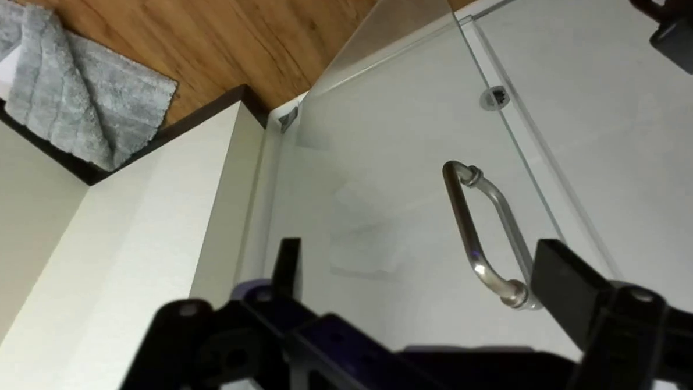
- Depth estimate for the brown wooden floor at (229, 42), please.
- About 1.63 m
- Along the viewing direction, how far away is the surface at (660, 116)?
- About 1.15 m
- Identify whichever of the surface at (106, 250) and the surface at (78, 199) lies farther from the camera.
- The surface at (78, 199)
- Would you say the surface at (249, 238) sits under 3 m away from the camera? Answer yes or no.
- Yes
